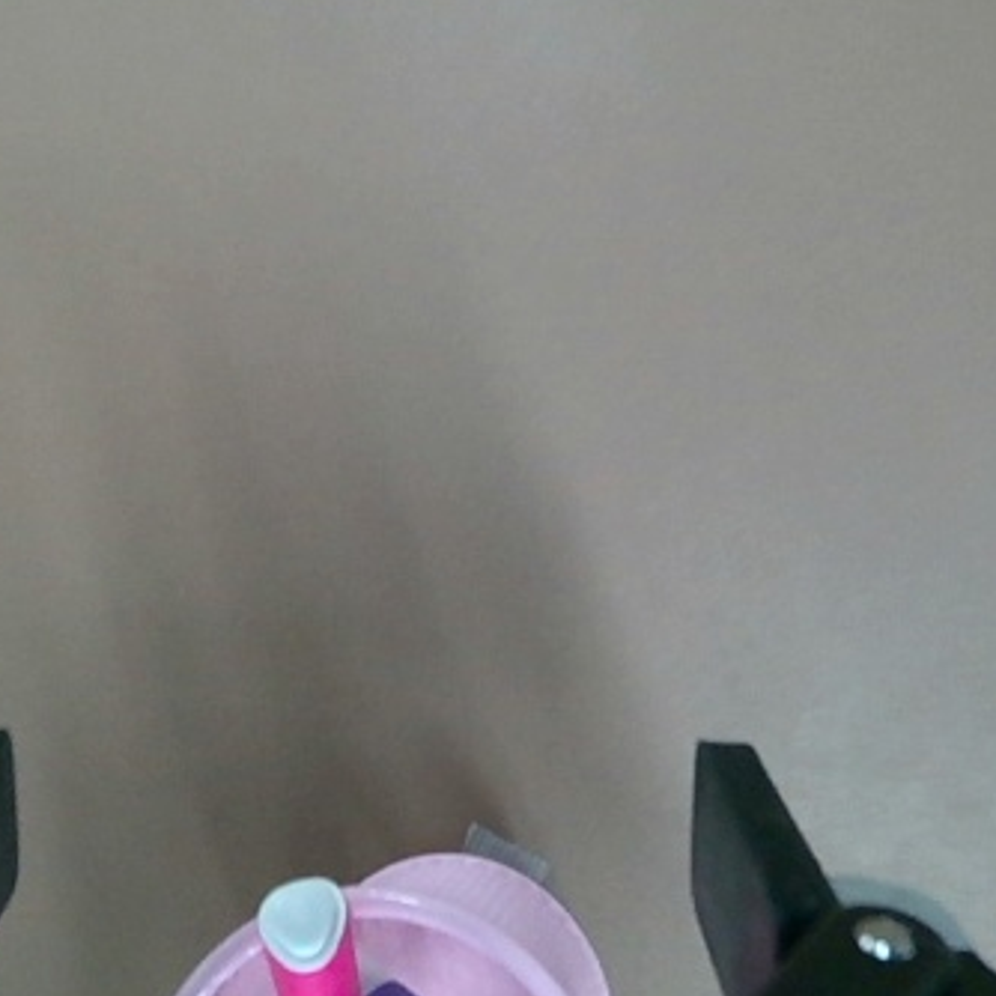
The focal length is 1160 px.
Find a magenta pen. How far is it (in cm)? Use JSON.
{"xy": [314, 973], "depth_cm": 19.8}
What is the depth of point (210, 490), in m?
0.344
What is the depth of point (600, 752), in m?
0.306
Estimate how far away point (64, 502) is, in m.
0.350
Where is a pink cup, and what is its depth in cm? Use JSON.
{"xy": [386, 973], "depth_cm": 22.2}
